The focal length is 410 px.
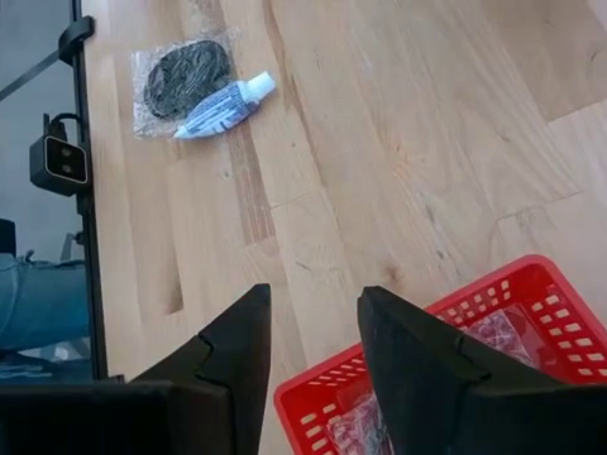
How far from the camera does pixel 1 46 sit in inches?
81.52

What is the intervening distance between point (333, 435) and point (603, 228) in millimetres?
185

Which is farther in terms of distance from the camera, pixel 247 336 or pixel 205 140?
pixel 205 140

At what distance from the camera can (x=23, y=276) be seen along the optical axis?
0.614 metres

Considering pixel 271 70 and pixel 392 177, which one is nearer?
pixel 392 177

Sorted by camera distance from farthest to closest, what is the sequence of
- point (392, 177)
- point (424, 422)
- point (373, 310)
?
point (392, 177) > point (373, 310) > point (424, 422)

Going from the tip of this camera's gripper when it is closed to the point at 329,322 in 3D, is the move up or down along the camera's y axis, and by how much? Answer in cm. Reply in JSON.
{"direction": "down", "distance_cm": 4.4}

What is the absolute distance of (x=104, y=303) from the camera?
1.174 feet

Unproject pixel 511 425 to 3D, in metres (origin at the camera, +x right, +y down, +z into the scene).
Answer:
(0.024, 0.023, 0.049)

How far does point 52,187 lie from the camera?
1.221ft

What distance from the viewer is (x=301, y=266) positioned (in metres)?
0.291

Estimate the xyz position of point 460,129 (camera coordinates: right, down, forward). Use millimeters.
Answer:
(100, -63, 269)

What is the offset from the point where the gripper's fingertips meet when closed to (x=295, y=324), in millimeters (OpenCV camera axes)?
(-9, 48, 174)

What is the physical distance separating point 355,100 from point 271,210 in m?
0.102

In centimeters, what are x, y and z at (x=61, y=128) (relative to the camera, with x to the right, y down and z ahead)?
(-25.0, -10.3, 40.4)

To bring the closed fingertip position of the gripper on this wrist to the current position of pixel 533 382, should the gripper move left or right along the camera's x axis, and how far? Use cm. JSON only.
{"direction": "right", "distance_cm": 3.0}

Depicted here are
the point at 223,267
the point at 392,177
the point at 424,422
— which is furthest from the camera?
the point at 223,267

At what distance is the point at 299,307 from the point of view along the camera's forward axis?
0.935 feet

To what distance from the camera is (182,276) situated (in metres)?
0.330

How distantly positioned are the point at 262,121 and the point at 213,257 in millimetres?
117

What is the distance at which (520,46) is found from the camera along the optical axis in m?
0.267

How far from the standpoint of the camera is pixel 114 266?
36.3 cm

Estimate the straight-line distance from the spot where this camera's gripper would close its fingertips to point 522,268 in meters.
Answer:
0.126

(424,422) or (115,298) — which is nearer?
(424,422)

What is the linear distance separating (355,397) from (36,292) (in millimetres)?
583

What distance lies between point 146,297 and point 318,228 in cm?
16.3

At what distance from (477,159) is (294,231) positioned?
0.423 ft
